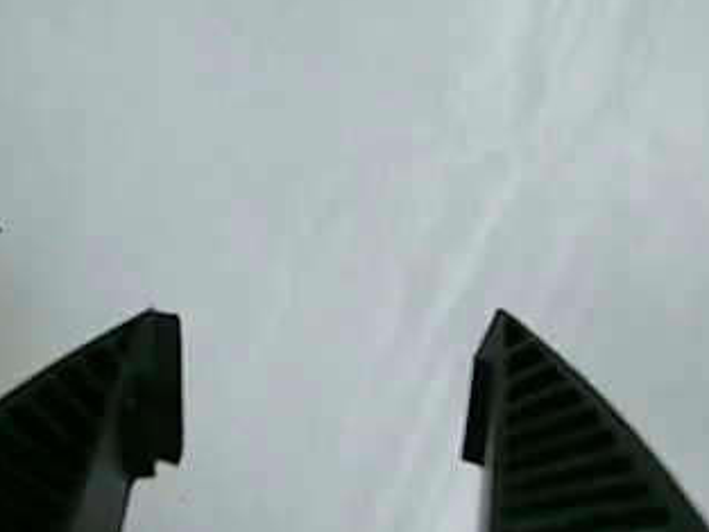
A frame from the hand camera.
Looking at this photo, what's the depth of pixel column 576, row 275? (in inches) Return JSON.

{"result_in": 9.5}

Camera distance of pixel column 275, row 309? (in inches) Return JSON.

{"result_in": 9.4}

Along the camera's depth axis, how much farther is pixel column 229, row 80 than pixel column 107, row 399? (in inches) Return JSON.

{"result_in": 4.5}

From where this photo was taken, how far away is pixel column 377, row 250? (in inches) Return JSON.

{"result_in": 9.3}

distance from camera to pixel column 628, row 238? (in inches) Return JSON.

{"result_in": 9.4}

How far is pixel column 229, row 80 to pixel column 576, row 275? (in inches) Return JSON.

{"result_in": 3.5}

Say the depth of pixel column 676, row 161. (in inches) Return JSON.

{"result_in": 9.2}

